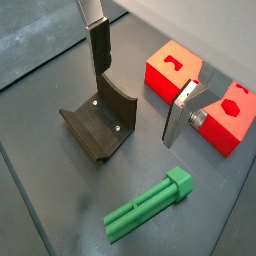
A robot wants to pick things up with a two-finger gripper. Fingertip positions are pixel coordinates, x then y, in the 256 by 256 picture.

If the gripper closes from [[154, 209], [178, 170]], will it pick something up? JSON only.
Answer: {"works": false, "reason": "finger_hits_object"}

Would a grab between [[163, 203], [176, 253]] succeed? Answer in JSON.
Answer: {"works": false, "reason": "finger_hits_object"}

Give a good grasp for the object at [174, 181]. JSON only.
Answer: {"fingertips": [[140, 187], [154, 225]]}

